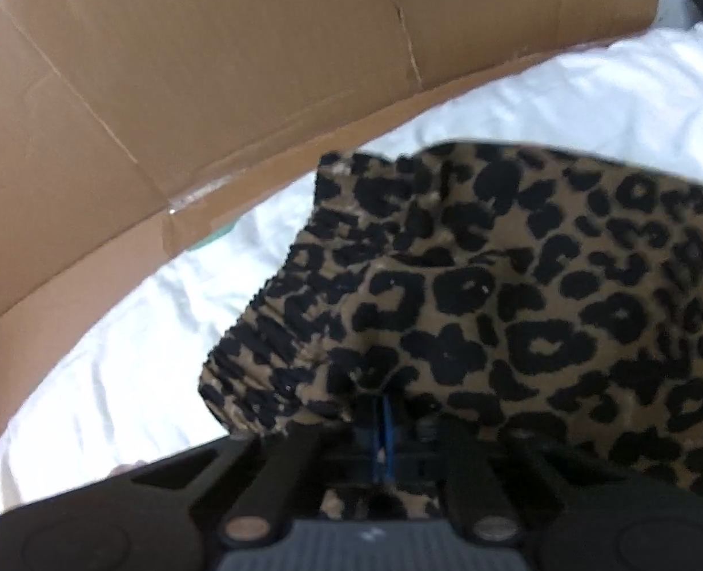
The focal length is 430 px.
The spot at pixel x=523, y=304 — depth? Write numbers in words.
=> fifteen centimetres
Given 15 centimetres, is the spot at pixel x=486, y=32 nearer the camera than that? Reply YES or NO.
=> NO
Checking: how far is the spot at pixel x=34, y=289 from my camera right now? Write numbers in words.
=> thirty-three centimetres
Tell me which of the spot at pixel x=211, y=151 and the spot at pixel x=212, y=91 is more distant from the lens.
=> the spot at pixel x=211, y=151
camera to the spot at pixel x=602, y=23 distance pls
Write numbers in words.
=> twenty-four centimetres
